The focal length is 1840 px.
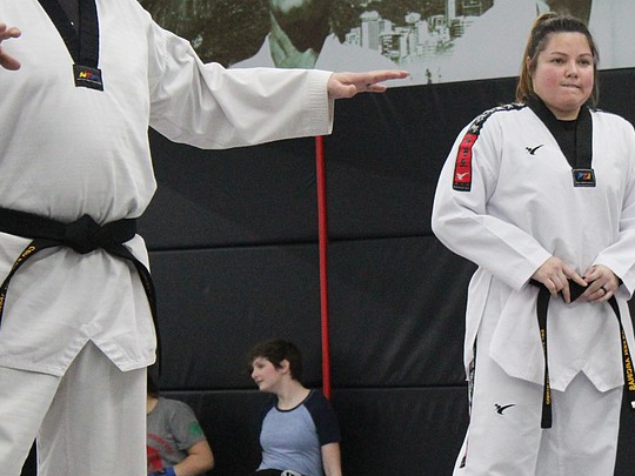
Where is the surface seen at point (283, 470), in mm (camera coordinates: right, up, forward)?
(-161, -1124, 8875)

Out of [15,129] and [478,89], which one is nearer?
[15,129]

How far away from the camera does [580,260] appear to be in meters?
5.01

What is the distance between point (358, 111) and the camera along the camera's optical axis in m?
9.19

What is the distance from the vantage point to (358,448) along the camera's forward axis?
9.16m

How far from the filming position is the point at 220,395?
9.54 meters

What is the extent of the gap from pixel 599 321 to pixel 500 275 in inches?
12.1

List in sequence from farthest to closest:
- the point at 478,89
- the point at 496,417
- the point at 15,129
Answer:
the point at 478,89, the point at 496,417, the point at 15,129

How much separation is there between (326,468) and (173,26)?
9.00 ft

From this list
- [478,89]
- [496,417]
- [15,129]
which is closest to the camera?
[15,129]

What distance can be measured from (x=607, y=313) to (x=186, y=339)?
489cm

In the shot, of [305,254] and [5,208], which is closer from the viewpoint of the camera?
[5,208]

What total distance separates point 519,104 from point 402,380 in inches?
156

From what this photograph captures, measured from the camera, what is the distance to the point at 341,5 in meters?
9.63

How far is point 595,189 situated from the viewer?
16.6 ft

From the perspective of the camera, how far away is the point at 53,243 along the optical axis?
10.5 ft

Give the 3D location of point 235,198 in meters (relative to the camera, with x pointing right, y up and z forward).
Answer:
(-0.42, 0.21, 9.53)

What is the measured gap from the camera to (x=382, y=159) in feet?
29.9

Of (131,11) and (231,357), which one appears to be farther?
(231,357)

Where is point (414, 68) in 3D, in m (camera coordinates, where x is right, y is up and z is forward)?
(0.50, 0.87, 9.47)

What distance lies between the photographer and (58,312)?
3.21m

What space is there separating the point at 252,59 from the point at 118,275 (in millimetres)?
6649

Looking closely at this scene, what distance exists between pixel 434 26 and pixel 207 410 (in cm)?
231
